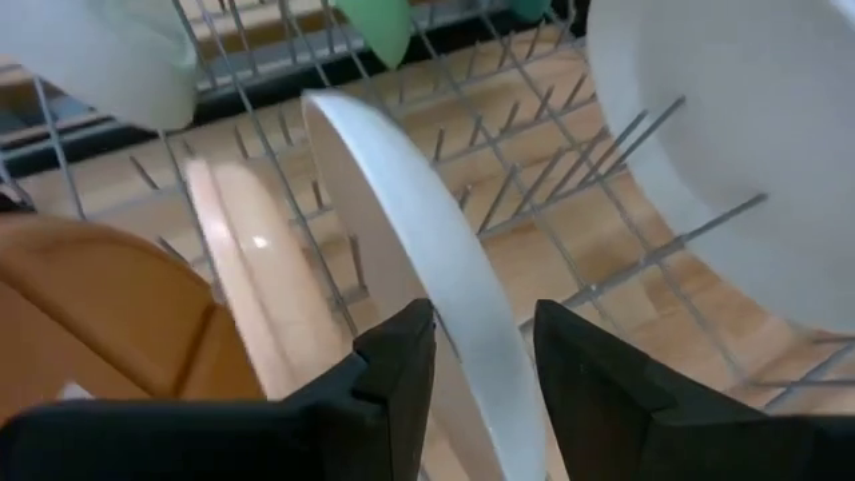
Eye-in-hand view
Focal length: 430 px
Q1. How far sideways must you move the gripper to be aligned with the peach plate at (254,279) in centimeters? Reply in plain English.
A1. The TCP must translate sideways to align with the peach plate, by 6.2 centimetres to the left.

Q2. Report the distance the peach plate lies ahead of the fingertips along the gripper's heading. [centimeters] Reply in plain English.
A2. Along where the gripper points, the separation between its tips and the peach plate is 1.9 centimetres.

